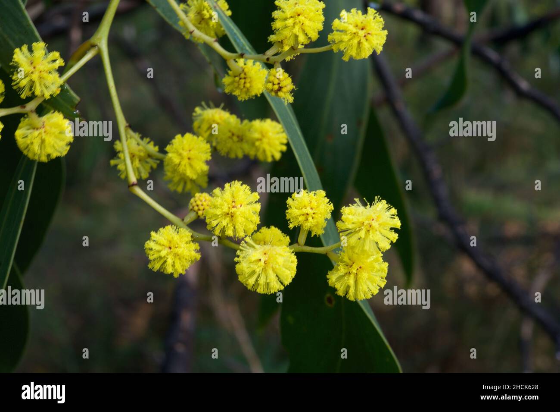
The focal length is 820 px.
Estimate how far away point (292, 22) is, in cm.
11.6
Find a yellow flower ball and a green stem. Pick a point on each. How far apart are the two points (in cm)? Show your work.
Yellow flower ball: at (369, 226), depth ~ 11.4 cm
Green stem: at (117, 110), depth ~ 11.9 cm
Offset in the image plane ~ 4.0 cm
Depth offset = 11.9 - 11.4 = 0.5 cm
Straight-line distance = sqrt(offset in the image plane**2 + depth offset**2) = sqrt(4.0**2 + 0.5**2) = 4.0 cm
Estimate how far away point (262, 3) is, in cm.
17.8
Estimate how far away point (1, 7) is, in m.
0.124
